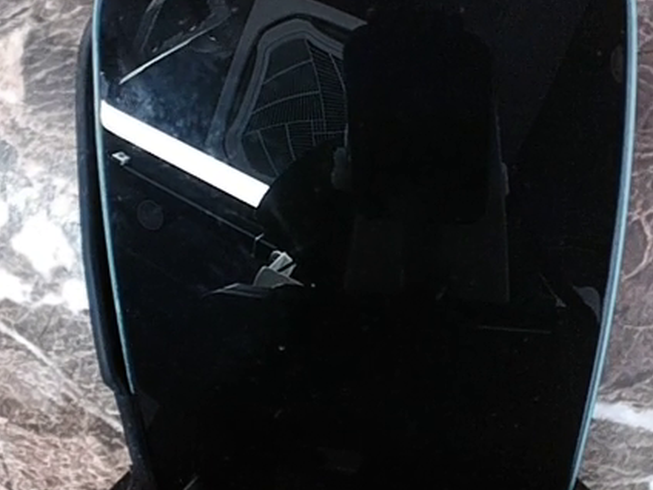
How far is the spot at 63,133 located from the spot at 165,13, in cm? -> 3.7
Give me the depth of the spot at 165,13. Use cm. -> 6.2
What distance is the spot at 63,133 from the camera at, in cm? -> 8.5
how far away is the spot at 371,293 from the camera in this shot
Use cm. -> 6.9
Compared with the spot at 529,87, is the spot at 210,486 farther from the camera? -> yes
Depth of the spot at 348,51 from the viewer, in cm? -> 6.1
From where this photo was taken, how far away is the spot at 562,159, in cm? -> 6.2
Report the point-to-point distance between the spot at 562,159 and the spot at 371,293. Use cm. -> 3.0
